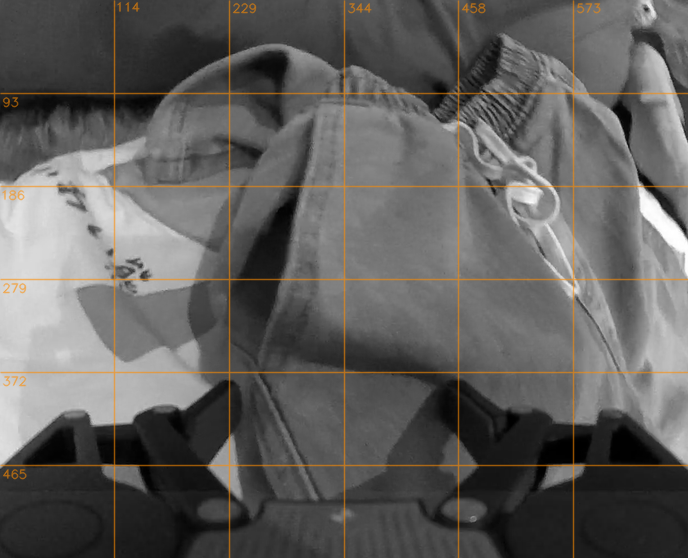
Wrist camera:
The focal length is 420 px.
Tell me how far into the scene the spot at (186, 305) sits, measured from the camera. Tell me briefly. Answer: Approximately 0.182 m.
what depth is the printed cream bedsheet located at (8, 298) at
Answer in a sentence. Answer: I'd estimate 0.130 m.
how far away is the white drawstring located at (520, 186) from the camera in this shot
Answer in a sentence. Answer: I'd say 0.234 m.
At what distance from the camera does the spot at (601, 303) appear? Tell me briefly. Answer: 0.262 m from the camera.
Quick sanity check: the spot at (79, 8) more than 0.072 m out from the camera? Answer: Yep
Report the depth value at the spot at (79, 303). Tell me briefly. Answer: Close to 0.149 m.
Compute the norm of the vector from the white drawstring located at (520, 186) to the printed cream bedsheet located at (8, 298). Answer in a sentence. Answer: It's about 0.278 m.
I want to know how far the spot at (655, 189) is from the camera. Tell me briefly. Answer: Roughly 0.433 m from the viewpoint.
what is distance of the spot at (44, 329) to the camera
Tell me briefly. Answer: Depth: 0.135 m.
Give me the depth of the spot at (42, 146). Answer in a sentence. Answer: It's 0.200 m away.
